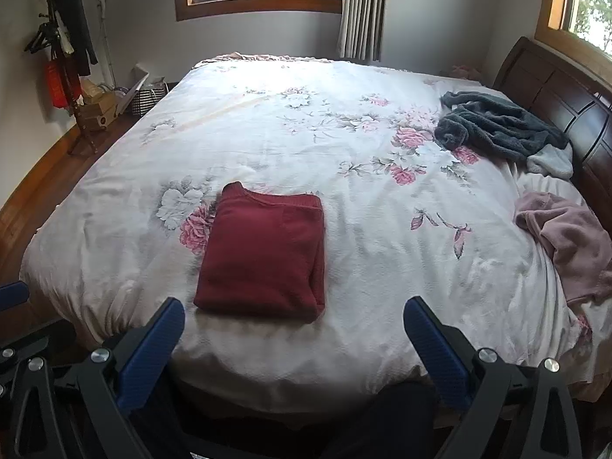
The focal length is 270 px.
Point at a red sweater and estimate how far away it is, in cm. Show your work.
Position in the image: (262, 255)
Endpoints: (208, 244), (324, 263)
Size in the image = sqrt((324 - 208)^2 + (263 - 244)^2) = 118 px
True size ≈ 23.6 cm
Depth = focal length * true size / size in the image = 270 * 23.6 / 118 = 54.0 cm
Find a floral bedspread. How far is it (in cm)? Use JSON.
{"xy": [380, 289], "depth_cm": 49.1}
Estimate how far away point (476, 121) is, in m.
0.816
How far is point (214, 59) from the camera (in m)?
1.334
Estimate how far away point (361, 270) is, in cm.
52.1
